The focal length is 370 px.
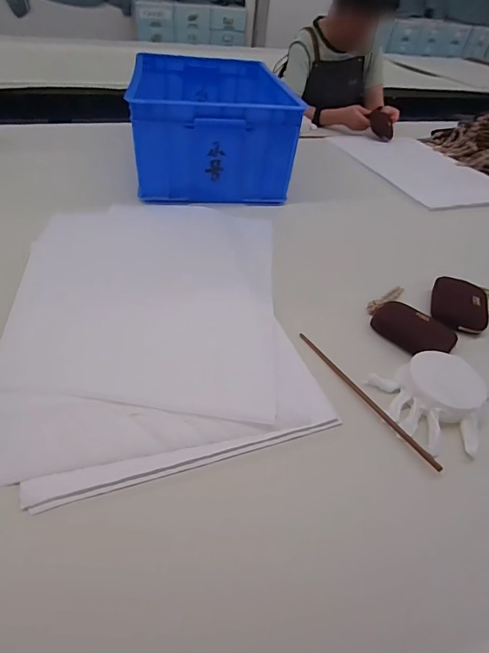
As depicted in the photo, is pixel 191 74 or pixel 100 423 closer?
pixel 100 423

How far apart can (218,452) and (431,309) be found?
457mm

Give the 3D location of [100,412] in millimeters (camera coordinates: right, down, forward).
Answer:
(-168, 101, 423)

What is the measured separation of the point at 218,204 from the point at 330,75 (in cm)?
107.9

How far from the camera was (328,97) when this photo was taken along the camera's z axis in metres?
1.610

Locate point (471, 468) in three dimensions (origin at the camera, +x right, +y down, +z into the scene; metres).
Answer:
(0.264, 0.167, 0.447)

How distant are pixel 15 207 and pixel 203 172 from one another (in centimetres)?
69.4

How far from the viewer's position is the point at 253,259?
701mm

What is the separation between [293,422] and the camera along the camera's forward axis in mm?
449

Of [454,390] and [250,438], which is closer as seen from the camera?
[250,438]

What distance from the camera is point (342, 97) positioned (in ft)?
5.370

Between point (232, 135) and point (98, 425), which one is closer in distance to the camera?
point (98, 425)

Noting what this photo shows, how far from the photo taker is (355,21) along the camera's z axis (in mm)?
1436

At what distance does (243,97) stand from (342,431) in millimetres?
1079

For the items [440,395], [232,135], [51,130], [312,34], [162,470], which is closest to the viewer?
[162,470]

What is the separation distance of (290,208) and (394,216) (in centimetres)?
25.6

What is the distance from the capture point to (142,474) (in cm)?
38.9

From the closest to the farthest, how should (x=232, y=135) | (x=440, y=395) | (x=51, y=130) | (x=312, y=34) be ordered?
(x=440, y=395)
(x=232, y=135)
(x=51, y=130)
(x=312, y=34)

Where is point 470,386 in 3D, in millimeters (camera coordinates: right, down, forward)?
(291, 79, 497)

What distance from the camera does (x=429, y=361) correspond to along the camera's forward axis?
51.5 centimetres

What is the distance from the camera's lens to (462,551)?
38.8 cm

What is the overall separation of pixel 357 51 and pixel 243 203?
110.0 centimetres

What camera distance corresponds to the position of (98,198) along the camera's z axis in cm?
122.2
